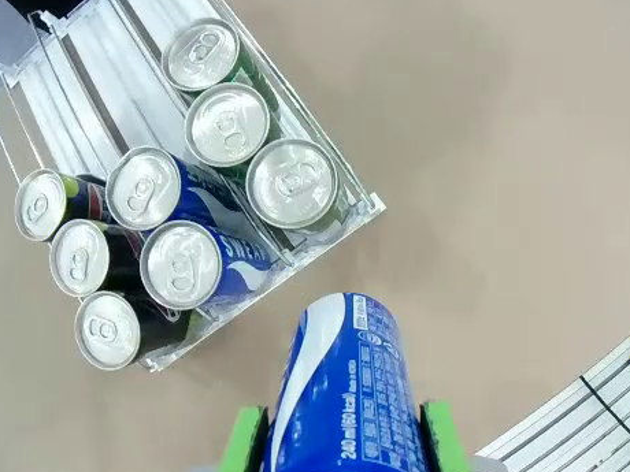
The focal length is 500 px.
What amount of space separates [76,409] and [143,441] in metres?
0.081

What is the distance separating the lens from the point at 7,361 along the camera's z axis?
0.452 metres

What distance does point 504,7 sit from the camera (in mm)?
406

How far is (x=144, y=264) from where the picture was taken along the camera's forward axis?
0.919 feet

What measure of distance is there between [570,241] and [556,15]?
0.715 ft

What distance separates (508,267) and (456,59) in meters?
0.189

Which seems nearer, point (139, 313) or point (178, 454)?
point (139, 313)

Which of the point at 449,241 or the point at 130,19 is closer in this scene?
the point at 449,241

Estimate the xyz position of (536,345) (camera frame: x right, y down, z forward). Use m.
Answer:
(0.188, 0.092, 0.384)

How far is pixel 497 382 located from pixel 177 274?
0.278 meters

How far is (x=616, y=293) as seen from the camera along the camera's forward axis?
37.7 centimetres

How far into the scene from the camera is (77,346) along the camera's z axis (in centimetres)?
44.0

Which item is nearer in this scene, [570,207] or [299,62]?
[570,207]

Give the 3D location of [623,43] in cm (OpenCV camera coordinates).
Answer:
(29.6, -19.6, 38.9)

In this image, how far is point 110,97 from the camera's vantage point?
44.5 cm

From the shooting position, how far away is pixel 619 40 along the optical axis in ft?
1.279

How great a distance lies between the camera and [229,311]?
411mm
